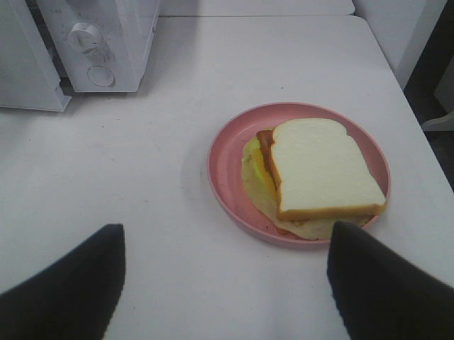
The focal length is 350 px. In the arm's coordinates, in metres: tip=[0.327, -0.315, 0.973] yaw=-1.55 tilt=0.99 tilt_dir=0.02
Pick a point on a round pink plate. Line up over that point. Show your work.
Round pink plate: at (227, 163)
Where the gripper would land: below the image
Offset right in the image ≈ 0.008 m
Offset up in the image ≈ 0.207 m
Image right, in the arm's axes = (cos(yaw), sin(yaw)) = (cos(-1.55), sin(-1.55)) = (0.021, -1.000)
Image up, in the arm's axes = (-sin(yaw), cos(yaw)) = (1.000, 0.021)
Move = offset right × image right + offset up × image up = 0.008 × (0.021, -1.000) + 0.207 × (1.000, 0.021) = (0.207, -0.004) m
New position = tip + move = (0.327, -0.315) + (0.207, -0.004) = (0.534, -0.319) m
Length of the move = √(0.207² + (-0.004)²) = 0.207 m
Lined up already (within 0.02 m)? 0.207 ≥ 0.02, so no
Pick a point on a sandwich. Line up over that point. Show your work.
Sandwich: at (319, 171)
Where the gripper would land: below the image
Offset right in the image ≈ 0.105 m
Offset up in the image ≈ 0.164 m
Image right, in the arm's axes = (cos(yaw), sin(yaw)) = (cos(-1.55), sin(-1.55)) = (0.021, -1.000)
Image up, in the arm's axes = (-sin(yaw), cos(yaw)) = (1.000, 0.021)
Move = offset right × image right + offset up × image up = 0.105 × (0.021, -1.000) + 0.164 × (1.000, 0.021) = (0.166, -0.102) m
New position = tip + move = (0.327, -0.315) + (0.166, -0.102) = (0.493, -0.417) m
Length of the move = √(0.166² + (-0.102)²) = 0.195 m
Lined up already (within 0.02 m)? 0.195 ≥ 0.02, so no
